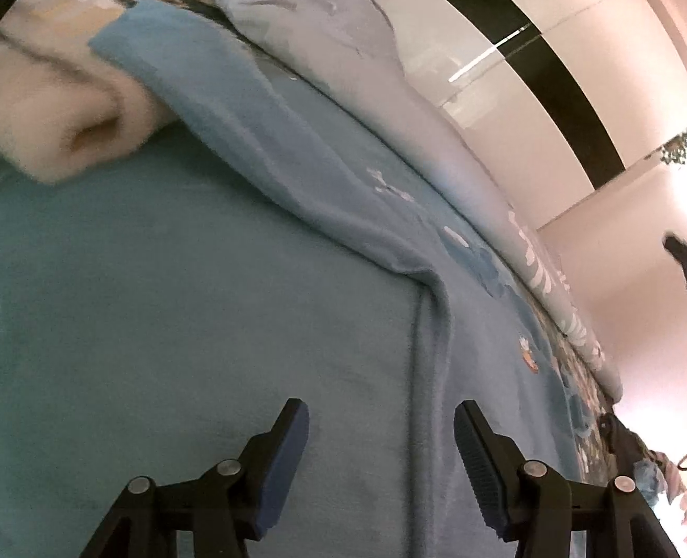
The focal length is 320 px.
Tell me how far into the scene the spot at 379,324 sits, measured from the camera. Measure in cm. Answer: Looks like 22.3 cm.
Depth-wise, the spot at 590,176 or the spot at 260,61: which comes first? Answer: Looks like the spot at 260,61.
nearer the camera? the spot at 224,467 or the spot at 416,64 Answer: The nearer one is the spot at 224,467.
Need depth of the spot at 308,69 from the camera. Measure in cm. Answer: Roughly 44.4 cm from the viewpoint.
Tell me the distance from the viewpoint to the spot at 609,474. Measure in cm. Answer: Maybe 42.9 cm.
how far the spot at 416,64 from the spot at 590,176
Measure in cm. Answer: About 124.9 cm apart.
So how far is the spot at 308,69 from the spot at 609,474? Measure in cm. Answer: 100.2 cm or so.
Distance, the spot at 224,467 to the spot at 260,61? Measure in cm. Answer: My estimate is 50.7 cm.
